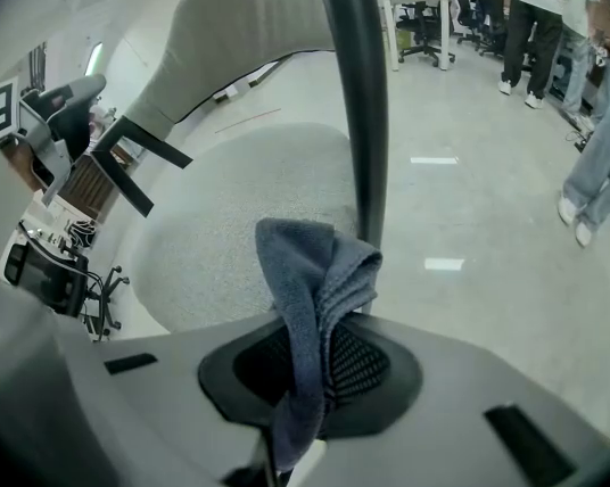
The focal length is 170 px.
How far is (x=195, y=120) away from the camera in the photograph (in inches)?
85.38

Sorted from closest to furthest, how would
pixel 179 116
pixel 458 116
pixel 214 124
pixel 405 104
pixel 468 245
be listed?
pixel 179 116 → pixel 468 245 → pixel 458 116 → pixel 405 104 → pixel 214 124

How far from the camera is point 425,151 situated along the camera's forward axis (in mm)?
637

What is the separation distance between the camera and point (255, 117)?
1.41m

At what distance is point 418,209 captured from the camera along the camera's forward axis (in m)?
0.56

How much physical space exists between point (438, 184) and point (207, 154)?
80.9cm

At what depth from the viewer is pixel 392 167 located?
2.175ft

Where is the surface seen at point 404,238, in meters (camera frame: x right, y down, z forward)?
(0.346, -0.013, 0.541)

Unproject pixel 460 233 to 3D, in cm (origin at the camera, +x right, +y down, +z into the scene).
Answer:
(54.4, -2.1, 46.9)

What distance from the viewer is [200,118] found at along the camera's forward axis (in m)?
2.25

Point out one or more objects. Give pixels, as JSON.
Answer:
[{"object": "folded blue-grey cloth", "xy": [306, 271]}]

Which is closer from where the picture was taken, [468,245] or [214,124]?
[468,245]

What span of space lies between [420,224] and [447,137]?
585 millimetres

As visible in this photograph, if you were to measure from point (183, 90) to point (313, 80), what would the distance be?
1910mm

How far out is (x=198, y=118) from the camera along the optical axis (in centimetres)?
221.2

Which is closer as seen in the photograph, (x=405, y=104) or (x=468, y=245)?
(x=468, y=245)

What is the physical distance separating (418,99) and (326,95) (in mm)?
778

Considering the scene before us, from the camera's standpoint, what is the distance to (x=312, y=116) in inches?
42.17
